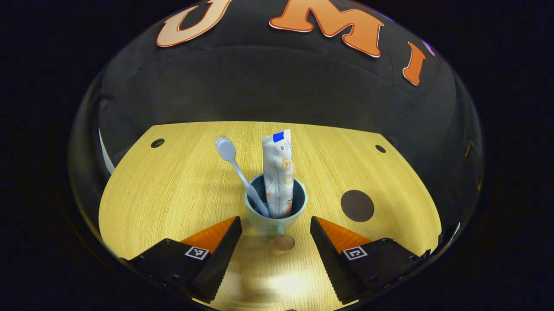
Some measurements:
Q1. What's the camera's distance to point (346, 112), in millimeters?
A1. ~427 mm

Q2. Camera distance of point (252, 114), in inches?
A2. ~16.2 in

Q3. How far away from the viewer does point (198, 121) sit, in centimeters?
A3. ~40.3 cm

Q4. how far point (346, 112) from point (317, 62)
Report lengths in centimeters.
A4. ~22.5 cm

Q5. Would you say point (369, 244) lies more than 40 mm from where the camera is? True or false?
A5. True

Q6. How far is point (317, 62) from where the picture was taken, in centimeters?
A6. ~29.2 cm

